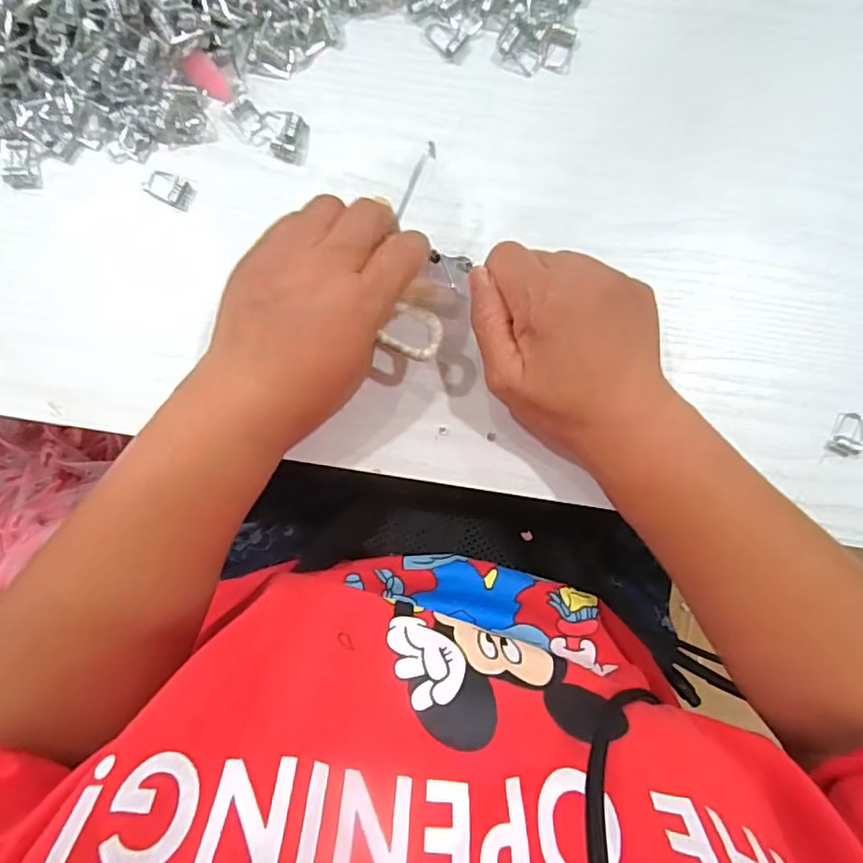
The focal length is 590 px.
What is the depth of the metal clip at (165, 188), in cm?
31.6
